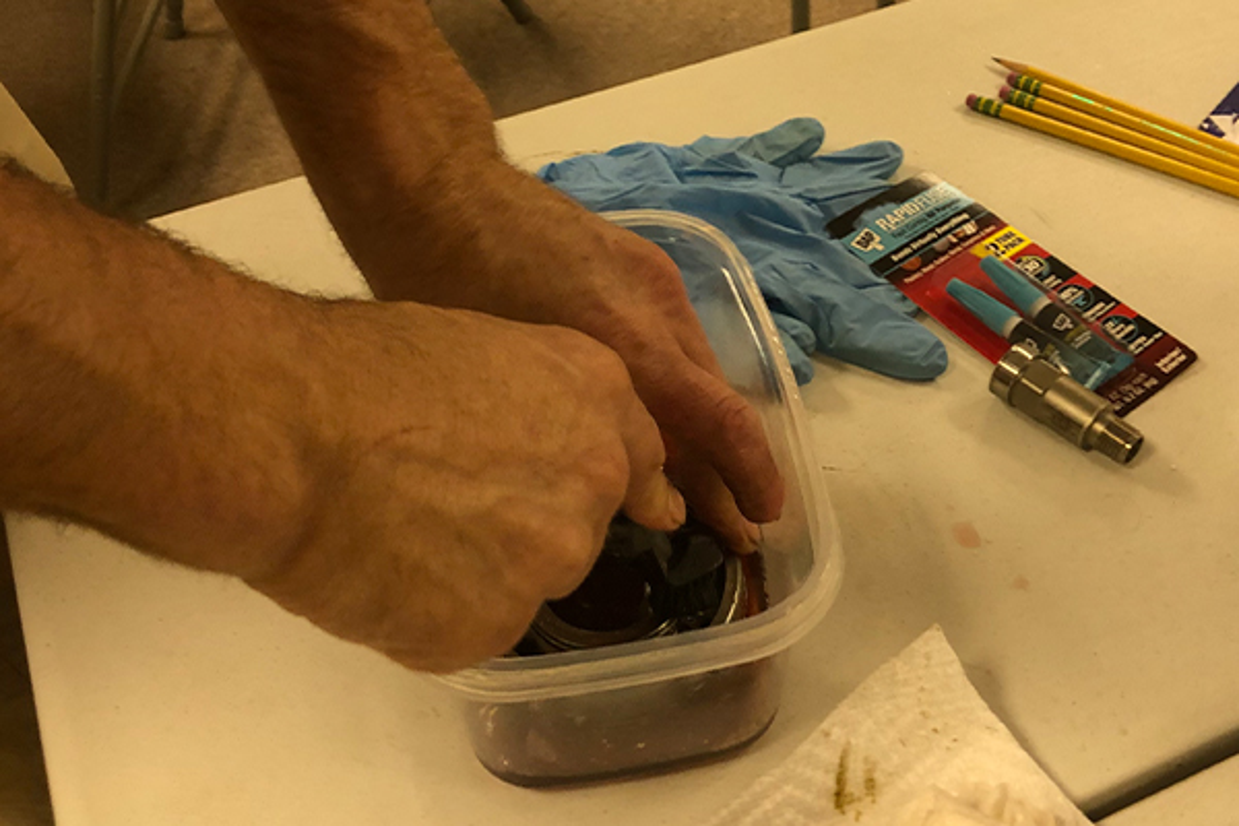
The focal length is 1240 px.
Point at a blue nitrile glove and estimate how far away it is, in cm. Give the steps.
Location: (779, 234)
Edge pixels: (634, 143), (944, 350)
Size in pixels = √((944 - 634)² + (350 - 143)²) = 373 px
Physical size ≈ 15.9 cm
Distance from the camera = focal length · physical size / size in pixels = 1240 · 15.9 / 373 = 52.9 cm
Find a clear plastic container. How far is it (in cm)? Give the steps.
Location: (703, 661)
Edge pixels: (599, 777), (756, 286)
Size in pixels = √((756 - 599)² + (777 - 286)²) = 515 px
Physical size ≈ 16.1 cm
Distance from the camera = focal length · physical size / size in pixels = 1240 · 16.1 / 515 = 38.8 cm
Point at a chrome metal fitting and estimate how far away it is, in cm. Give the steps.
Location: (1062, 405)
Edge pixels: (998, 362), (1136, 453)
Size in pixels = √((1136 - 998)² + (453 - 362)²) = 165 px
Physical size ≈ 5.9 cm
Distance from the camera = focal length · physical size / size in pixels = 1240 · 5.9 / 165 = 44.3 cm
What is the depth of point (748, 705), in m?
0.391
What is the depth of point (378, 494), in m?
0.304
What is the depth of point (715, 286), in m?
0.480
